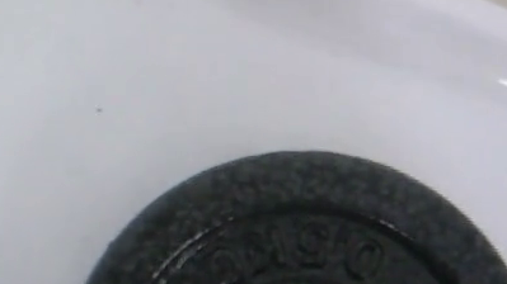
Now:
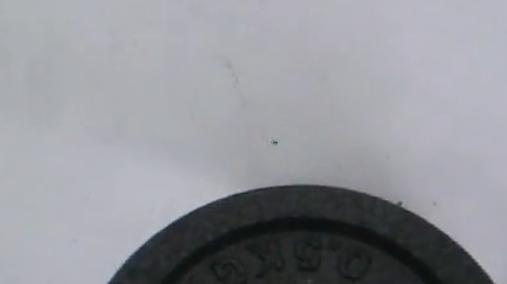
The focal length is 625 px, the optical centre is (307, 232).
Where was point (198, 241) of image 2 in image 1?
moved
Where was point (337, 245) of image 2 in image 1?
moved
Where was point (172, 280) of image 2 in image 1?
moved
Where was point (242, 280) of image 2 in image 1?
moved
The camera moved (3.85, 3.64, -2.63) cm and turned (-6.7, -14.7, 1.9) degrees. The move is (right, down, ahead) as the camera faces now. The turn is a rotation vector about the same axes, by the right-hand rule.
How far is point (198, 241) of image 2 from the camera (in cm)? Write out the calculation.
In image 1: it moved, so can't triangulate
Estimated depth ≈ 10.9 cm
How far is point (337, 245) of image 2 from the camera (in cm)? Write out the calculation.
In image 1: it moved, so can't triangulate
Estimated depth ≈ 11.1 cm
